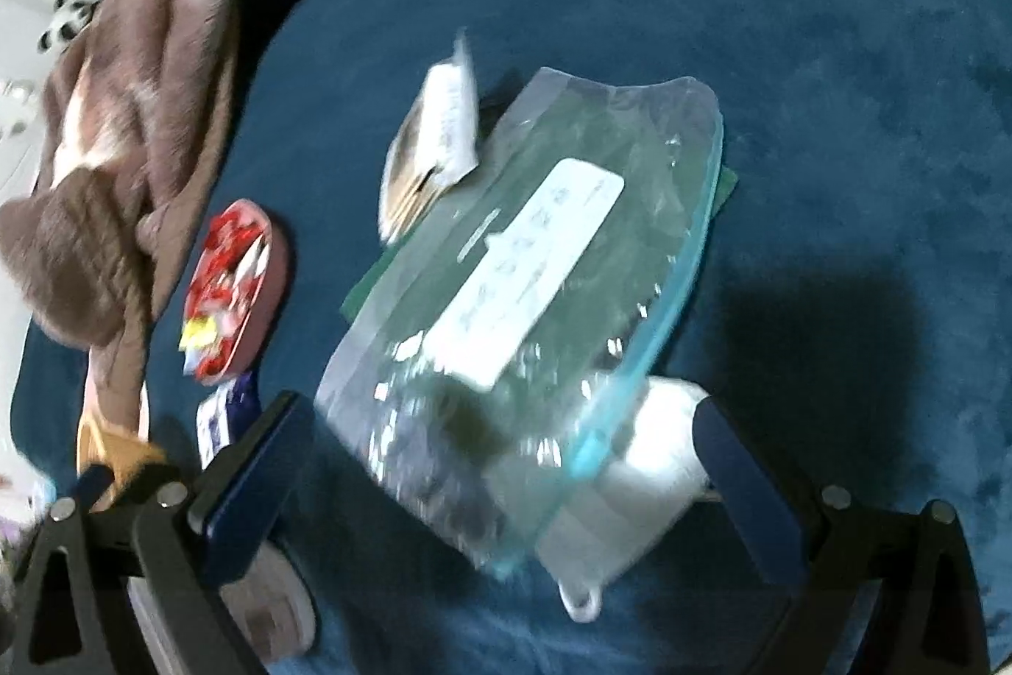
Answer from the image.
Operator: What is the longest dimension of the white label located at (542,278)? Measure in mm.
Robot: About 98 mm.
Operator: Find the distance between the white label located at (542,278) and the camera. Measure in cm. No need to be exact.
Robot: About 16 cm.
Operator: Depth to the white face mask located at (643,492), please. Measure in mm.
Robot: About 138 mm.
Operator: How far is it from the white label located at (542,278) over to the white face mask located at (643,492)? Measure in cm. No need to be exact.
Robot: About 8 cm.
